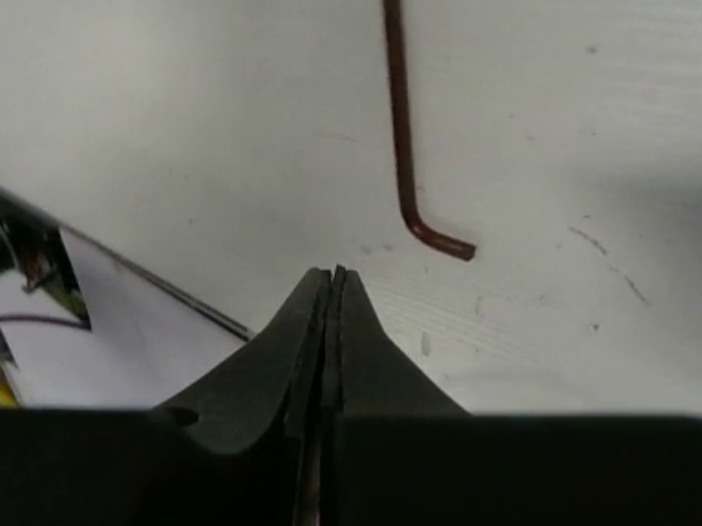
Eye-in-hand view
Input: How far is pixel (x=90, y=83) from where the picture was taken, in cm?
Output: 45.8 centimeters.
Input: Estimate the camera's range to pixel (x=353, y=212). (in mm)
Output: 330 millimeters.
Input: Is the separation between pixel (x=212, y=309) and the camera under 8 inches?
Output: Nope.
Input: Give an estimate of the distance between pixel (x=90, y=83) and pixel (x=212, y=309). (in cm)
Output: 16.9 centimeters.
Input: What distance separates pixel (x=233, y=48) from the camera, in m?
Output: 0.335 meters.
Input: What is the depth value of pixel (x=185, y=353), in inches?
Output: 21.8 inches.
